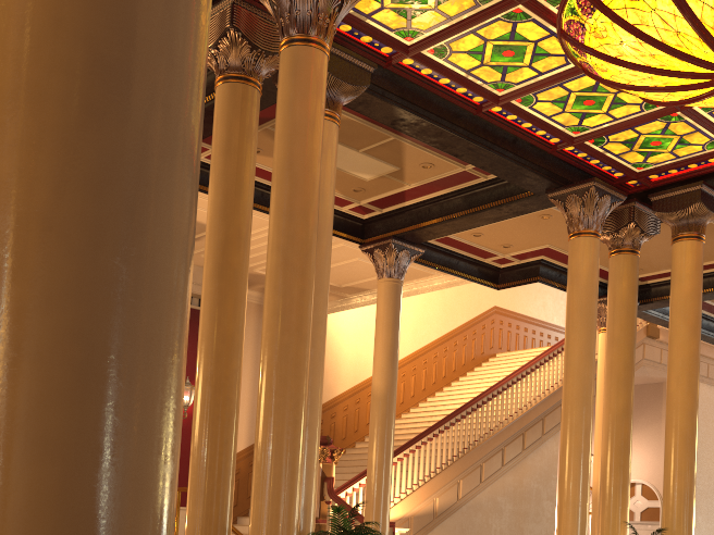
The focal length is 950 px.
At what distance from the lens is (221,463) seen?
7.04 meters

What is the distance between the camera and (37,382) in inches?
51.4

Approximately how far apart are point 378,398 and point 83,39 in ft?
37.8

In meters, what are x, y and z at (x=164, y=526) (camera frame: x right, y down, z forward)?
(-0.29, 0.38, 1.38)

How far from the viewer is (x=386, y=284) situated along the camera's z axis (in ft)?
43.2

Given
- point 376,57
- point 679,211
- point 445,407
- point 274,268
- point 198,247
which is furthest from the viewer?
point 445,407

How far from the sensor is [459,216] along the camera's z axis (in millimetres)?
12262

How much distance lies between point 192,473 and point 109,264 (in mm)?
5946

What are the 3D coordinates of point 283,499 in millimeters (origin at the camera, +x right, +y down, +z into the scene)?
(-492, 1575, 6355)

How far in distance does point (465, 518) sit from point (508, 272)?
4.10 m

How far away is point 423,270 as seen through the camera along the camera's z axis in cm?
1599

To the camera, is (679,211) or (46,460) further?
(679,211)

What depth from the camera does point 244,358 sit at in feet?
57.7

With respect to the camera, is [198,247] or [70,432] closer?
[70,432]

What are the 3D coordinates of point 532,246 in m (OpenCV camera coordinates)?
(2.56, -0.29, 14.17)

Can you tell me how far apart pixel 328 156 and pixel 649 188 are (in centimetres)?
496

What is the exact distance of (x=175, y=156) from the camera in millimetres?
1498

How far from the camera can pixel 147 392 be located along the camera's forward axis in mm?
1380

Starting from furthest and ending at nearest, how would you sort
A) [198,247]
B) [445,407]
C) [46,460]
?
1. [445,407]
2. [198,247]
3. [46,460]

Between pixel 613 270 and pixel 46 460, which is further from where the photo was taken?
pixel 613 270

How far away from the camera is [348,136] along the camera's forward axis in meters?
10.9

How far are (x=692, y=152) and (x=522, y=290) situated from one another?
13.0 m

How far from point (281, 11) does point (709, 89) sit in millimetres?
3544
